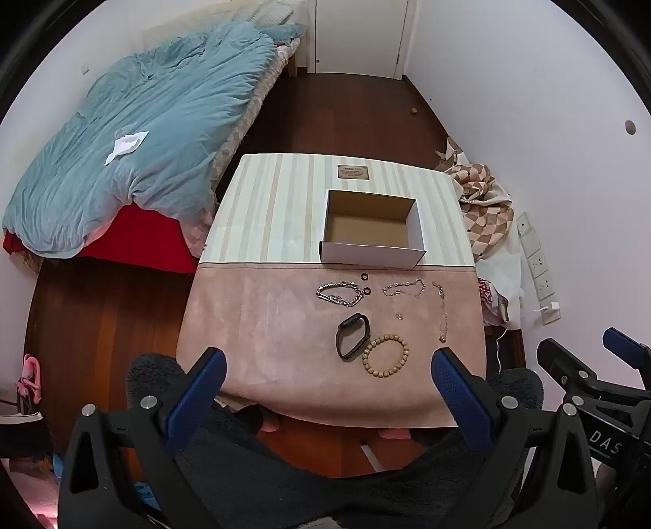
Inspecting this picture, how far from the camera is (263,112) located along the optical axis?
1.465 meters

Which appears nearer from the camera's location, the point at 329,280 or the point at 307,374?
the point at 307,374

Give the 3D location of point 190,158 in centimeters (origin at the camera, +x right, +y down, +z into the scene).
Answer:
(-30.6, -26.4, 45.6)

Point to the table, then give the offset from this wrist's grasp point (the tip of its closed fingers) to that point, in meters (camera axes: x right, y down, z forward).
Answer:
(260,333), offset (-0.112, 0.062, 0.274)

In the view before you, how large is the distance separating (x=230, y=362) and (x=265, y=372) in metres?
0.062

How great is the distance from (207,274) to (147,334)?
66.0 centimetres

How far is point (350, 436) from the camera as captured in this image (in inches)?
27.41

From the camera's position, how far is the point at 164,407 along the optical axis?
6.4cm

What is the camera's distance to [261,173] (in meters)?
0.565

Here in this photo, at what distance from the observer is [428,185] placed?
57.1 centimetres

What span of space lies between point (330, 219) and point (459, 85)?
4.582 feet

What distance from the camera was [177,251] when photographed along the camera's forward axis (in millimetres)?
631

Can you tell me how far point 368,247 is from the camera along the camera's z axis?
40.3 centimetres

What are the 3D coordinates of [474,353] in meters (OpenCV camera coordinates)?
(0.279, 0.146, 0.397)

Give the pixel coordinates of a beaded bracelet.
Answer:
[385, 355]

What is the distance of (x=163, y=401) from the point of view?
6.6cm

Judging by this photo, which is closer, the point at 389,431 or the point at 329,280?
the point at 329,280

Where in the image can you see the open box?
(372,227)

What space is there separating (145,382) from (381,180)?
2.102ft

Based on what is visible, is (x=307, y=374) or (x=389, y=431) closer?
(x=307, y=374)
